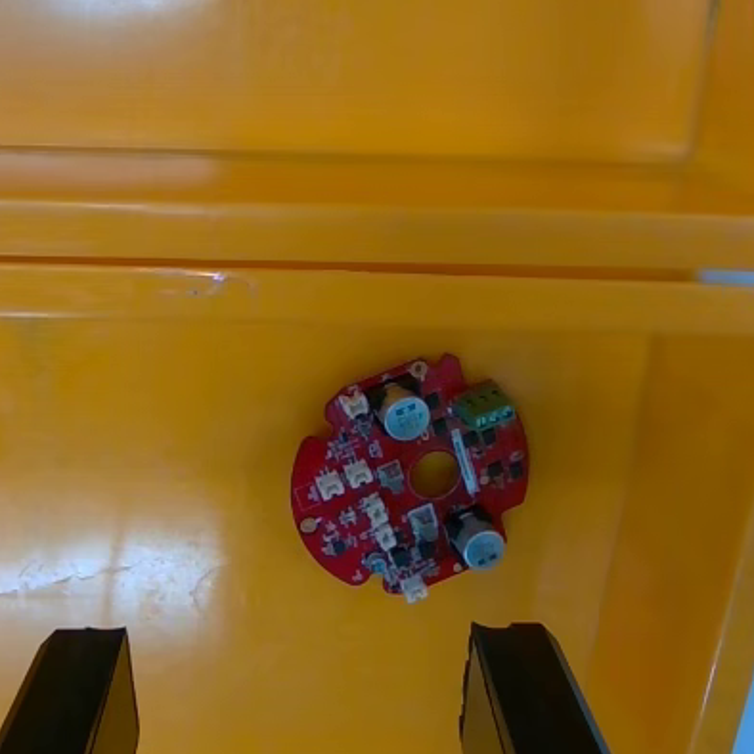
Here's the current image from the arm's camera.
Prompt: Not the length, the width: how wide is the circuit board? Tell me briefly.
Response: The circuit board: about 0.090 m.

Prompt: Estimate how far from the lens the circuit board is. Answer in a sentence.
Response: It's roughly 0.271 m from the lens.

